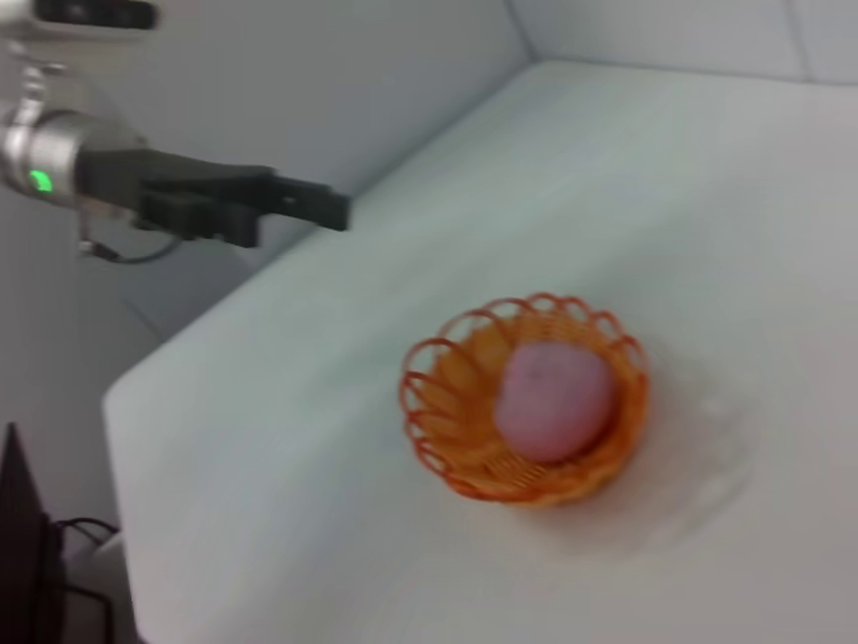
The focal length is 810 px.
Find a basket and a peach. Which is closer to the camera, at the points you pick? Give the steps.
Basket: pixel (444, 416), depth ≈ 54.3 cm
Peach: pixel (553, 400), depth ≈ 46.6 cm
Compare the depths: 46.6 < 54.3
Closer: peach
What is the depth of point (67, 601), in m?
1.018
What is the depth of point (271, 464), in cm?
66.9
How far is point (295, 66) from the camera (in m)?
0.893
